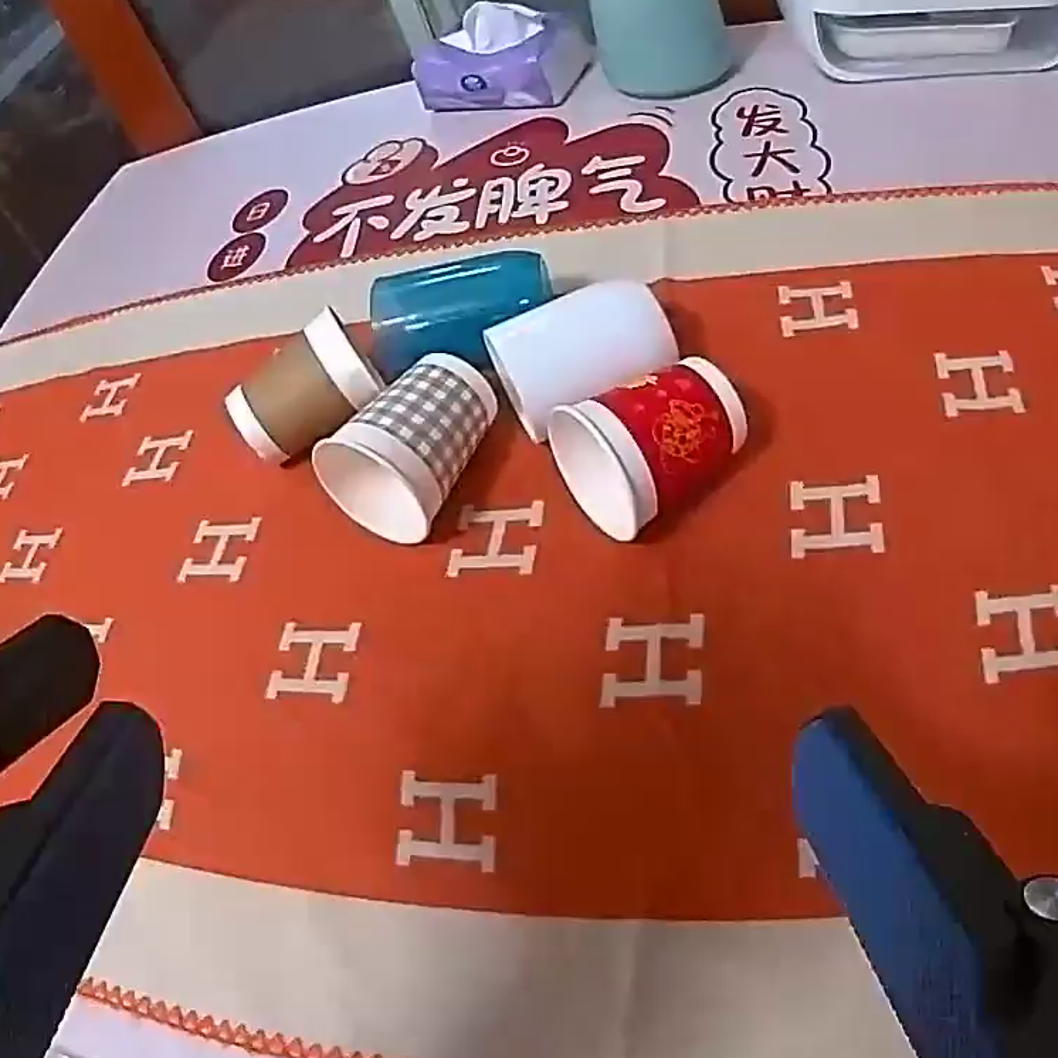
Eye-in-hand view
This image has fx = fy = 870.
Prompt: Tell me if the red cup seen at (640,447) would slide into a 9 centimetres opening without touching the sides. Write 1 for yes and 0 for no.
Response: 1

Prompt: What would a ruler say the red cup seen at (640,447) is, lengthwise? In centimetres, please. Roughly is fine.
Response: 10 centimetres

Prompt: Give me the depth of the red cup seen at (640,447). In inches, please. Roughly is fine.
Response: 15 inches

